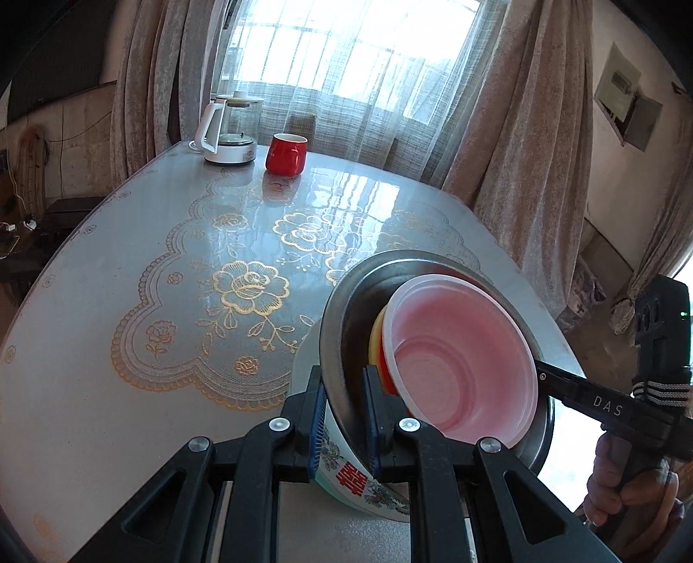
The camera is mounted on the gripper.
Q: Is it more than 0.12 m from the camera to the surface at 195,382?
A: Yes.
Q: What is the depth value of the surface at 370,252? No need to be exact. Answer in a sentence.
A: From the look of it, the surface at 370,252 is 0.42 m from the camera.
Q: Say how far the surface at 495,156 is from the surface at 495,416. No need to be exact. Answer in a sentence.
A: The surface at 495,156 and the surface at 495,416 are 1.07 m apart.
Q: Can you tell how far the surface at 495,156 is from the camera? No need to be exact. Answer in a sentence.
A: Seen from the camera, the surface at 495,156 lies at a depth of 0.82 m.
